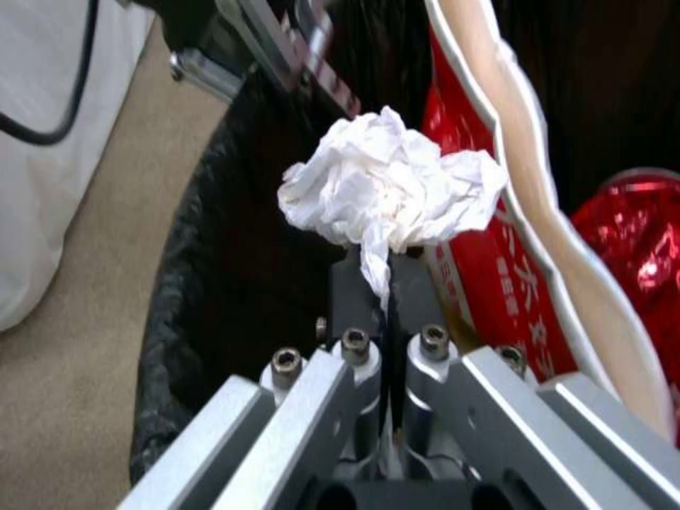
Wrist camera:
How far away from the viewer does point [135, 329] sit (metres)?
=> about 0.560 metres
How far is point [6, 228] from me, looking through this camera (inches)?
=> about 18.8 inches
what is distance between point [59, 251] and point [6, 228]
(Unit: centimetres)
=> about 12.5 centimetres
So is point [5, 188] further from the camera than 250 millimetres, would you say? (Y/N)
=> Y
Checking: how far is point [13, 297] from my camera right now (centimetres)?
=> about 49.9 centimetres
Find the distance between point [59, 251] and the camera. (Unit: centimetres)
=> about 59.9 centimetres
